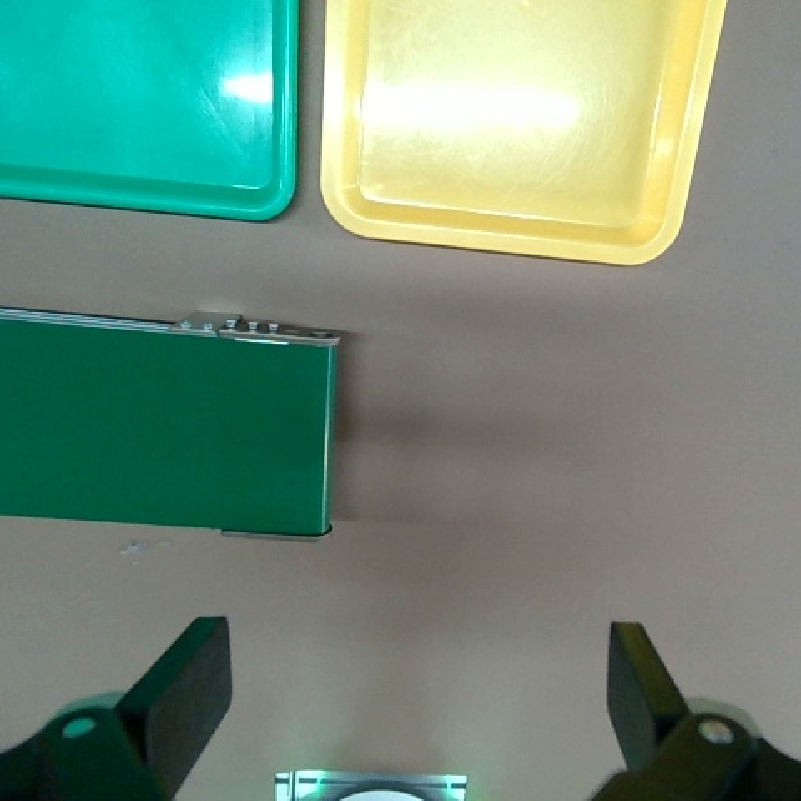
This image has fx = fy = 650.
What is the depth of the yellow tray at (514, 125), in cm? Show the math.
Physical size ≈ 26.3 cm
Edges: (324, 131), (698, 131)
Size in pixels = 698 - 324 = 374 px
Distance = focal length × physical size / size in pixels = 650 × 26.3 / 374 = 45.7 cm
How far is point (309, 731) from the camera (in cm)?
64.4
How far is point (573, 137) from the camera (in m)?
0.478
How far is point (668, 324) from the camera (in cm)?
52.8
